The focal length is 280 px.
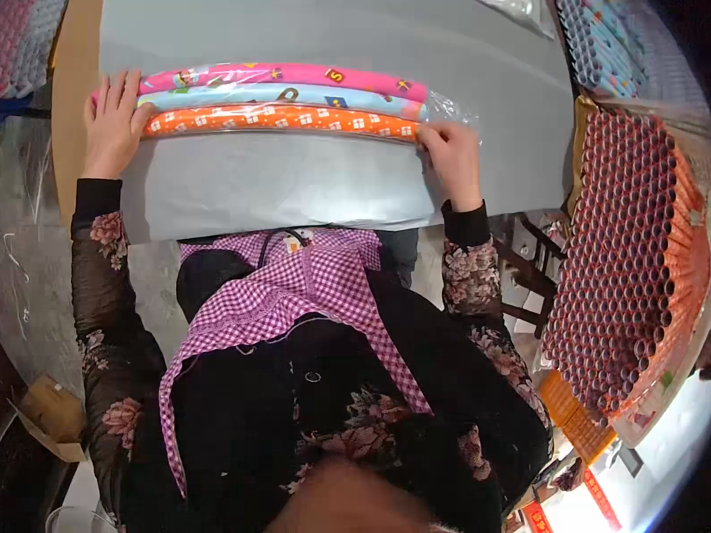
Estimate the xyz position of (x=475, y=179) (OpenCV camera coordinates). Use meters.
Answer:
(0.148, -0.103, 0.299)

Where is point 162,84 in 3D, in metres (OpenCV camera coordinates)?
(-0.225, -0.226, 0.216)

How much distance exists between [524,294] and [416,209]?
1.064 meters

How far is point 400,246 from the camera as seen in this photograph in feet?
1.653

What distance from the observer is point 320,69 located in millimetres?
269

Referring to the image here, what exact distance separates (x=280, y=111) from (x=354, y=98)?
91mm

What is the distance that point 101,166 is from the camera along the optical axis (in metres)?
0.207

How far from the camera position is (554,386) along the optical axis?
4.442 feet

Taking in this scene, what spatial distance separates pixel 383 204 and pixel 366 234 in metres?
0.060

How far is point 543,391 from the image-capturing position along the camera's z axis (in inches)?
55.47

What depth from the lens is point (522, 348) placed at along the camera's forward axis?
1473 mm

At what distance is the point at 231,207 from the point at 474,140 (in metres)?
0.332

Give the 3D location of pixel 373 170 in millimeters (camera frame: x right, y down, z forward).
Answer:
(28, -134, 368)

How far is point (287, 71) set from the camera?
0.845 feet

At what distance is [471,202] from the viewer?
0.996 ft

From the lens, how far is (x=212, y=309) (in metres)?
0.228
